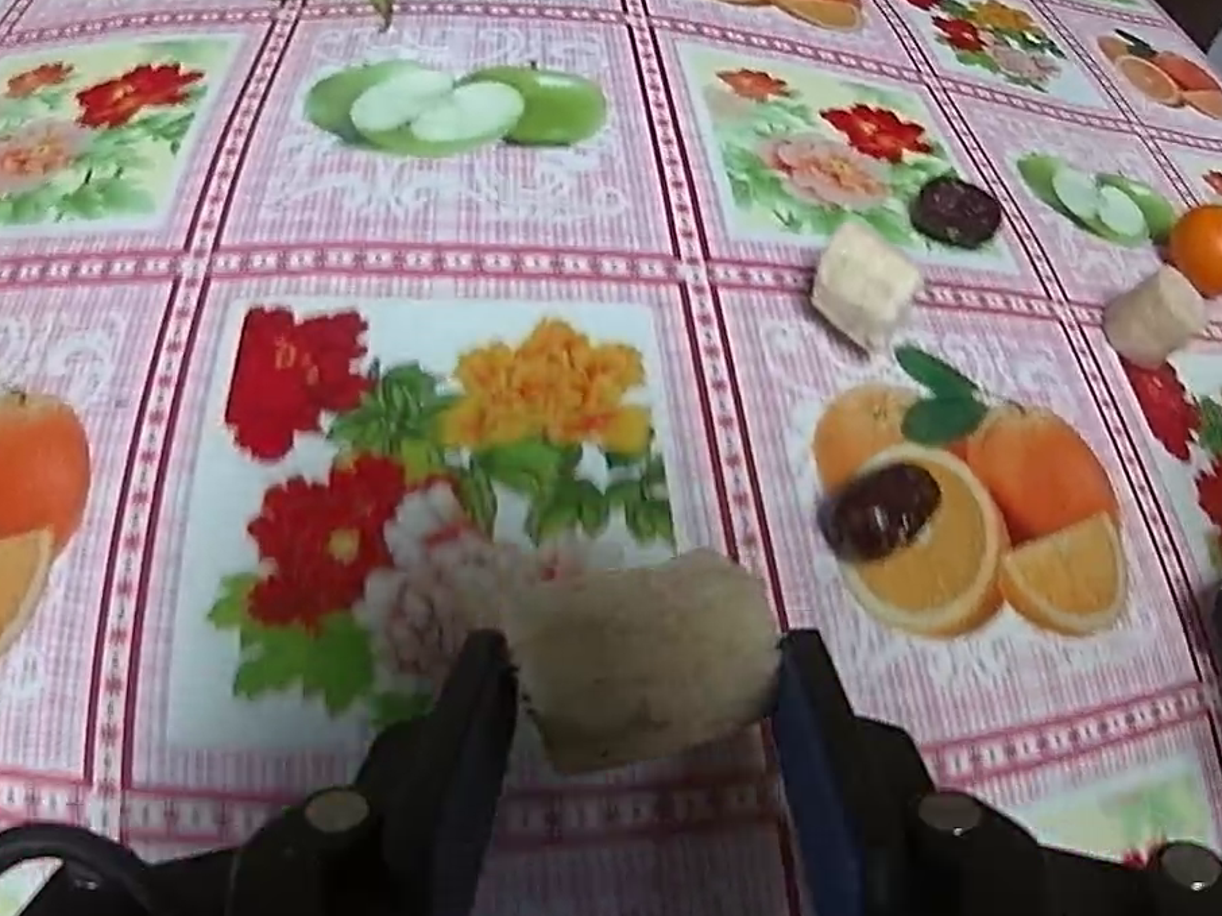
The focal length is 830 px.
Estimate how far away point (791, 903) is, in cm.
12.7
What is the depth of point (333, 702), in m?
0.130
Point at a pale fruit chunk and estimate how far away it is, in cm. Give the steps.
Pixel: (660, 657)
Endpoints: (520, 686), (778, 632)
Size in the image = √((778 − 520)² + (686 − 632)²) = 264 px
True size ≈ 3.6 cm
Distance = focal length × true size ÷ size in the image = 830 × 3.6 ÷ 264 = 11.3 cm
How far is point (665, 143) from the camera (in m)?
0.228
